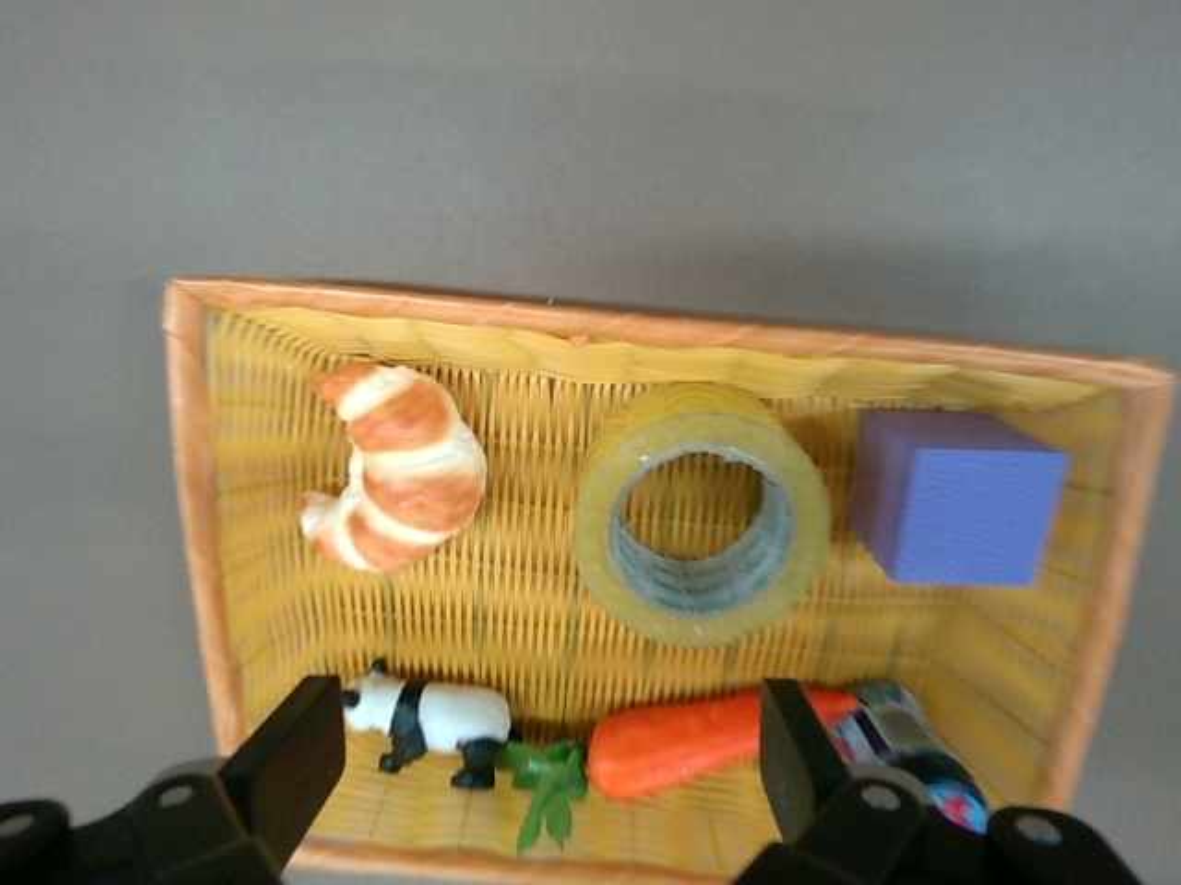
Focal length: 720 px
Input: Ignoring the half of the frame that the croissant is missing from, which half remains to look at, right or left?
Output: Left.
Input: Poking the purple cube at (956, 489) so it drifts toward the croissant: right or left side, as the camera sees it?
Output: Right.
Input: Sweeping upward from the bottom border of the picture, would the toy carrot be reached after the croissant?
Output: No.
